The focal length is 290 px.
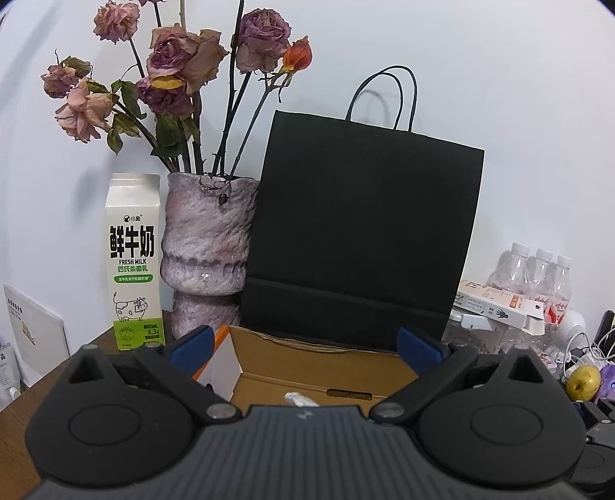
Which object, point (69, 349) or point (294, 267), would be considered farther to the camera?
point (69, 349)

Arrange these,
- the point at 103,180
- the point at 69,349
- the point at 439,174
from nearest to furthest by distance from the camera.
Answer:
the point at 439,174, the point at 103,180, the point at 69,349

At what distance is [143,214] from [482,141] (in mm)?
503

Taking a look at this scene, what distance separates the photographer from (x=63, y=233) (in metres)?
0.493

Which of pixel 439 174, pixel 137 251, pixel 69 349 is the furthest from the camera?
pixel 69 349

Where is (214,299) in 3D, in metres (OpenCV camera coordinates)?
(-0.119, 0.055, 0.356)

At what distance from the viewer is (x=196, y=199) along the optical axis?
309 mm

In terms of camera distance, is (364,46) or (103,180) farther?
(103,180)

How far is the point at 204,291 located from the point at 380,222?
0.222m

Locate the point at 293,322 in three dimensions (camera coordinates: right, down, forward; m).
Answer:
(-0.015, 0.080, 0.340)

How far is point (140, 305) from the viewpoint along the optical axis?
12.74 inches

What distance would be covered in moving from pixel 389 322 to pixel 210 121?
402 mm

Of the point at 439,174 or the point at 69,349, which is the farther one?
the point at 69,349

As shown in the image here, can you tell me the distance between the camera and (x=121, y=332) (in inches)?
12.44

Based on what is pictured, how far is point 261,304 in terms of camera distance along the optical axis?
340 millimetres

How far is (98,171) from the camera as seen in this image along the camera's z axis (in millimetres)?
452

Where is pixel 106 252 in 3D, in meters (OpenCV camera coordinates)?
(-0.241, -0.005, 0.286)

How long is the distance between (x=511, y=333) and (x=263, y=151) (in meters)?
0.500

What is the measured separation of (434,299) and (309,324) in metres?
0.153

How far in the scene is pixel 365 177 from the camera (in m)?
0.302

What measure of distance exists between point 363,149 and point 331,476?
307 mm

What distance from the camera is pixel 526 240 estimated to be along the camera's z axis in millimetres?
394

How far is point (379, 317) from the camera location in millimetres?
328
